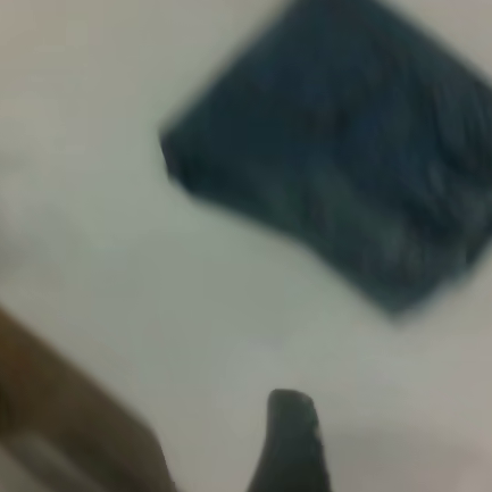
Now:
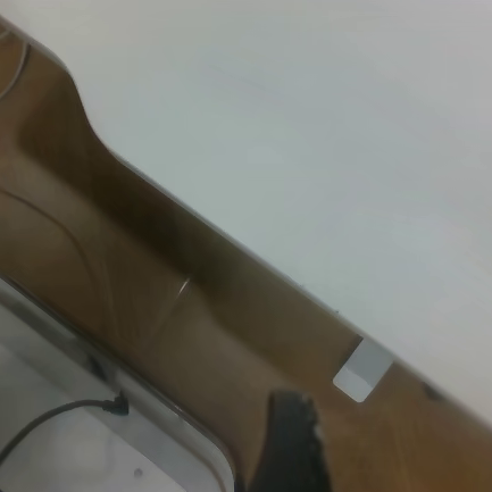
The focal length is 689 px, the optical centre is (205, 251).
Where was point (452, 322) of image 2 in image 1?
out of view
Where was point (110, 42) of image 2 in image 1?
[194, 421]
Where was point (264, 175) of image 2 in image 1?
out of view
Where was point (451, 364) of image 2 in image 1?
out of view
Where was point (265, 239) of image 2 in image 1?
out of view
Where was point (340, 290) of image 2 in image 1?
out of view
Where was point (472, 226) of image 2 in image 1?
out of view
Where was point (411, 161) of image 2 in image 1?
out of view
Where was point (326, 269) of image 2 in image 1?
out of view
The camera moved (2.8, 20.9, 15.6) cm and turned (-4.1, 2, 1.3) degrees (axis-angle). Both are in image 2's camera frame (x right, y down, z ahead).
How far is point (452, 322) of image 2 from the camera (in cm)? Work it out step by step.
Same point in image 1: out of view, so can't triangulate
Estimated depth ≈ 35.2 cm
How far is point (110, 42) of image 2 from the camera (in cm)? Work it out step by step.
Same point in image 1: (194, 421)
Lens distortion: small
Corrected for the turn = (194, 421) rotated by (4.1, -2, -1.3) degrees = (174, 370)
Disparity in y = 370 - 42 = 328 px
Pixels from centre = 370 - 251 = 119 px
Depth = (focal length · move down - pixels from centre · move ahead) / disparity = (689 · 20.9 - 119 · 15.6) / 328 = (14400.1 - 1856.4) / 328 = 12543.7 / 328 = 38.2 cm
